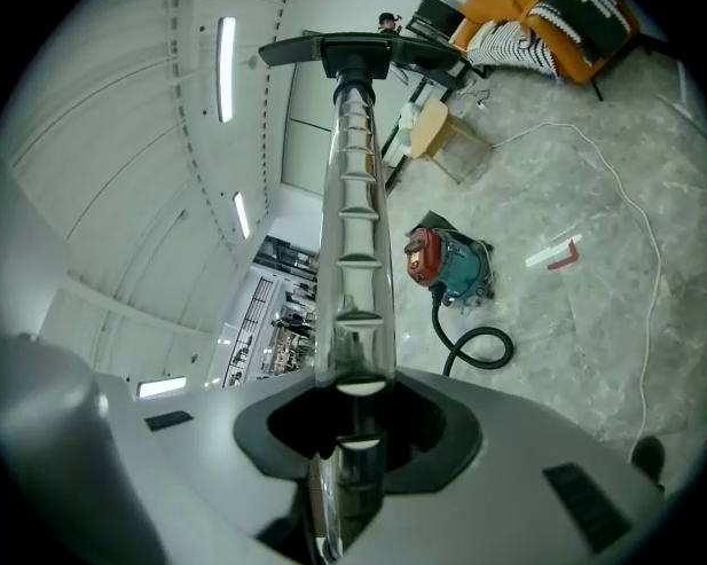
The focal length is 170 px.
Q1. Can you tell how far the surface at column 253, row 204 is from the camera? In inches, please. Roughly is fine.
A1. 144in

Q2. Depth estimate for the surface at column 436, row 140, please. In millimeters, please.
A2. 985mm

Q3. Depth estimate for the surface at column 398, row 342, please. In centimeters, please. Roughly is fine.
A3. 149cm

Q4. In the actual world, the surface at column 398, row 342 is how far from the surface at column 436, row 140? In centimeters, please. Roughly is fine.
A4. 167cm

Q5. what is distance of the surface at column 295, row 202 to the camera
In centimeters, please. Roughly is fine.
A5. 445cm

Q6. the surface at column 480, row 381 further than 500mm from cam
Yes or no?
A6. Yes

